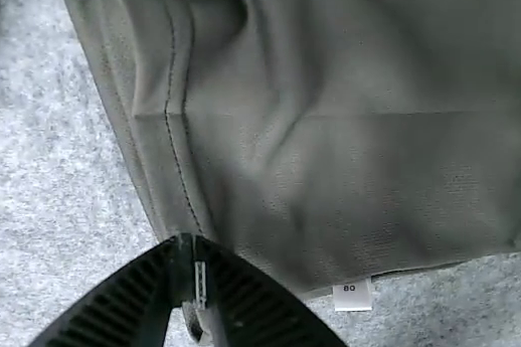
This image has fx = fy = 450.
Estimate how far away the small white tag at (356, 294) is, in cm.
18.9
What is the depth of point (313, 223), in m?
0.185
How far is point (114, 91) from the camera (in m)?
0.157
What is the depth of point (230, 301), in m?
0.101
